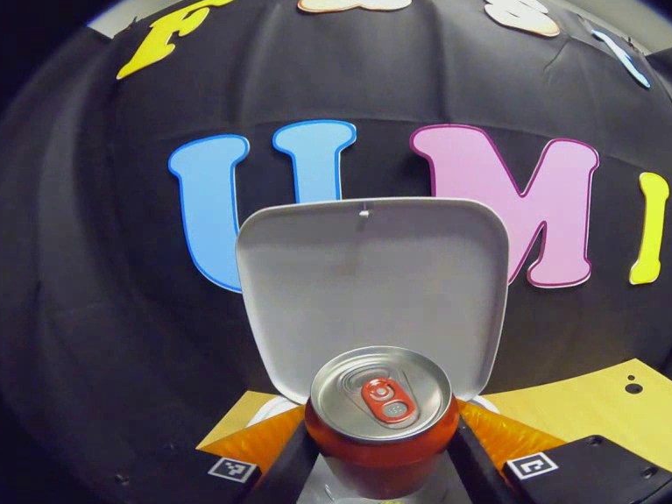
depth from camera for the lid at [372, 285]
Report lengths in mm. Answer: 190 mm.
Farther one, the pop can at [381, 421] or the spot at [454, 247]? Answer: The spot at [454, 247].
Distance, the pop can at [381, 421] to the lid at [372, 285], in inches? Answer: 4.5 in.
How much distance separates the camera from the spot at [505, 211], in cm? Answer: 38.4 cm.
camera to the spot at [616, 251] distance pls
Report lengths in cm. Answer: 34.7 cm.
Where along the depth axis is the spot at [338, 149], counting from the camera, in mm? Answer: 409 mm.
